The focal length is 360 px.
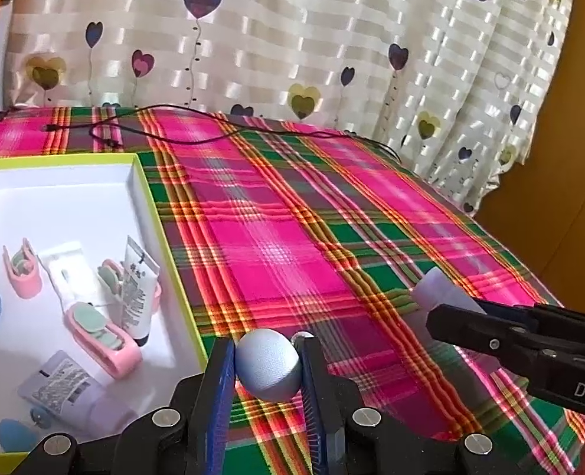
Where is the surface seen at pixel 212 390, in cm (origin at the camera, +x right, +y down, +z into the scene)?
(-1.9, 3.8, 8.2)

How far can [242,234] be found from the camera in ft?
1.103

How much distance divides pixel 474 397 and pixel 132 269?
0.859 ft

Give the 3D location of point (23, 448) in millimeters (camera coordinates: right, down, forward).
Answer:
(-118, 93, 107)

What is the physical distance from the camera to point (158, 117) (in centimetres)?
54.5

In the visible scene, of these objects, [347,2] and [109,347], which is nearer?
[109,347]

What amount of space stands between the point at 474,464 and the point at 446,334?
11.8cm

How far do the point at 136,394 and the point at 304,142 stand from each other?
53.9cm

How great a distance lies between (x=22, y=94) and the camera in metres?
0.433

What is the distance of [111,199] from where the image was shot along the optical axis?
31.5cm

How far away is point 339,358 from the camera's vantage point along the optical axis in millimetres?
245

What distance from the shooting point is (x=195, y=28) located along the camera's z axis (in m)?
0.534

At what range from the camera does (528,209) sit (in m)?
1.042

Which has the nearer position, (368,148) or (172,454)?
(172,454)

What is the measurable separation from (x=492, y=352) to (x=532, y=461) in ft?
0.521

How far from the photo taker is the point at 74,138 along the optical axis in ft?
1.344

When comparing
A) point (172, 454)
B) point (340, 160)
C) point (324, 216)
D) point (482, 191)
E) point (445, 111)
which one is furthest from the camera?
point (482, 191)

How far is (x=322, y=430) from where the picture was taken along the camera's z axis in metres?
0.070

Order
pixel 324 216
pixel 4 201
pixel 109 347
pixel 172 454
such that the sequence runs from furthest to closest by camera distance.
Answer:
pixel 324 216 > pixel 4 201 > pixel 109 347 > pixel 172 454

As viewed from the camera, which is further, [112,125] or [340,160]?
[340,160]

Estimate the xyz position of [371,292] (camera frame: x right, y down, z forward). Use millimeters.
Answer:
(71, 49, 320)

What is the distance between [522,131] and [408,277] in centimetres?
95.0

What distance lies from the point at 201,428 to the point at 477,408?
9.87 inches
